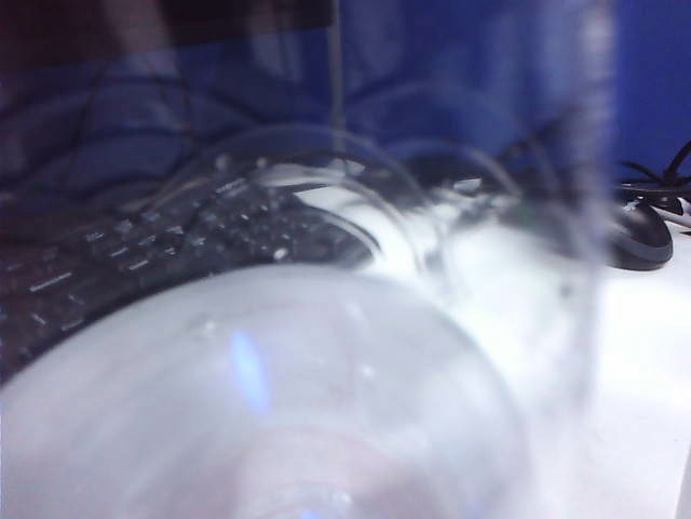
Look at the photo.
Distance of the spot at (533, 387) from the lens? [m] 0.223 m, roughly.
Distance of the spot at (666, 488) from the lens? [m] 0.178 m, roughly.
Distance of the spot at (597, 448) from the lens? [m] 0.195 m, roughly.
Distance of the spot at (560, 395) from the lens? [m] 0.220 m, roughly.
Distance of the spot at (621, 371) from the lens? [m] 0.232 m, roughly.
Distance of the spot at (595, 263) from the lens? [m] 0.317 m, roughly.
